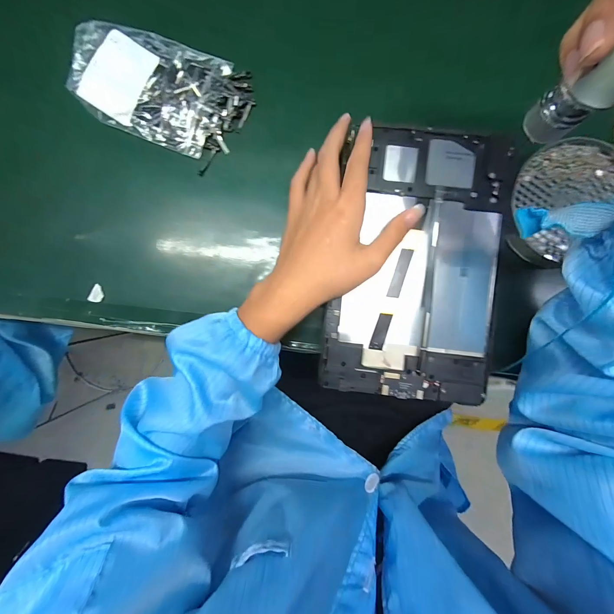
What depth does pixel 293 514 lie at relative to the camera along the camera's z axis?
0.823 ft

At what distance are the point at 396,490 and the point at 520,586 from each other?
10.3cm

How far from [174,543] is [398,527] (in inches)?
6.82

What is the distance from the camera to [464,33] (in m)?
0.413

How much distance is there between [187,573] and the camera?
0.202 metres

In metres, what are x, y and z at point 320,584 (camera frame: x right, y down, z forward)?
(0.009, 0.188, 0.193)

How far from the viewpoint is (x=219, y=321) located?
0.810 feet

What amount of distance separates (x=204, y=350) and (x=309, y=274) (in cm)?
10.4

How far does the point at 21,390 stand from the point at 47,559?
513 millimetres

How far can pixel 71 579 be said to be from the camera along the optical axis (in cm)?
18.7

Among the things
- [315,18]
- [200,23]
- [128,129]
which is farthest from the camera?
[315,18]

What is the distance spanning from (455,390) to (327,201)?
0.201 m

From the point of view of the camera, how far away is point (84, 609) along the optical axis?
168 mm

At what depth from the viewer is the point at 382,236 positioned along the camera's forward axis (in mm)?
241

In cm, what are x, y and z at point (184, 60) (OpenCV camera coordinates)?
(-11.6, -23.5, 27.1)

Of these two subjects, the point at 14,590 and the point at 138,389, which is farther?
the point at 138,389

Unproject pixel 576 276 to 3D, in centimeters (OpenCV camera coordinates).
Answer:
(18.0, -2.0, 18.9)

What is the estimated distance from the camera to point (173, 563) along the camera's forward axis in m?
0.201

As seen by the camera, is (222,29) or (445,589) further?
(222,29)

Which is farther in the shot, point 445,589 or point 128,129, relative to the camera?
point 128,129

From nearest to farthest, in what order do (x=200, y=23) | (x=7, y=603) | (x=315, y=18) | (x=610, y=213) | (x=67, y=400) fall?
(x=610, y=213), (x=7, y=603), (x=200, y=23), (x=315, y=18), (x=67, y=400)

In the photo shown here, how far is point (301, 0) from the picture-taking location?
15.55 inches

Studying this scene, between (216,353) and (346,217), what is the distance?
0.148 m
